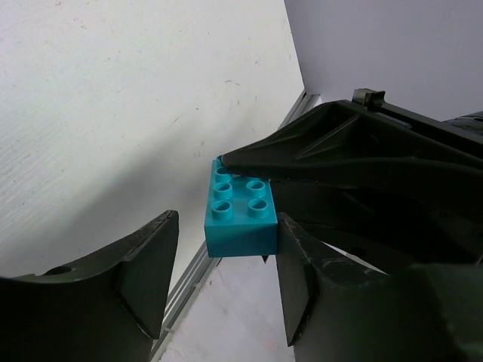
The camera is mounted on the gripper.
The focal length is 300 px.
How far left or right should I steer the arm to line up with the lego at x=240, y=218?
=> Right: 0.7 cm.
